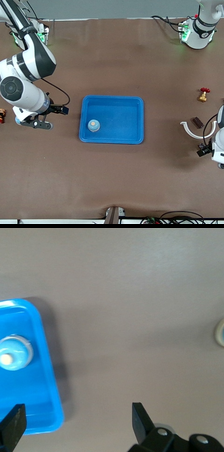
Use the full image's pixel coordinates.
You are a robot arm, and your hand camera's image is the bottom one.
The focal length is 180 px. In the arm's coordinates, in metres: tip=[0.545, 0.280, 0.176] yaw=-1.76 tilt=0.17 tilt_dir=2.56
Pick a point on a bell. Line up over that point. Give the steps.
Bell: pixel (12, 353)
Where the gripper would land: (90, 346)
Error right in the image ≈ -0.129 m
Error up in the image ≈ 0.000 m
Image right, in the arm's axes = (cos(yaw), sin(yaw)) = (cos(-1.76), sin(-1.76)) = (-0.188, -0.982)
Image up, in the arm's axes = (-sin(yaw), cos(yaw)) = (0.982, -0.188)
Move = error right · image right + error up · image up = -0.129 · (-0.188, -0.982) + 0.000 · (0.982, -0.188) = (0.024, 0.127) m
New position = tip + move = (0.545, 0.280) + (0.024, 0.127) = (0.569, 0.407) m
Distance to move = √(0.024² + 0.127²) = 0.129 m
Already lined up (within 0.02 m)? 0.129 ≥ 0.02, so no
